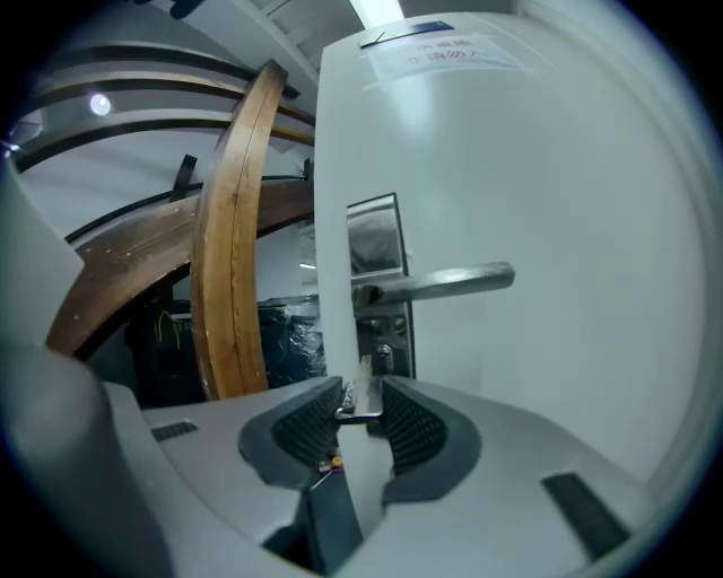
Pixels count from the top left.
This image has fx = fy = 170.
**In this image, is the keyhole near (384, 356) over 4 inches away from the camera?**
Yes

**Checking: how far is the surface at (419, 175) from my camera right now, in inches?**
7.1

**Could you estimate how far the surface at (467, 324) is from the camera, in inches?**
6.3

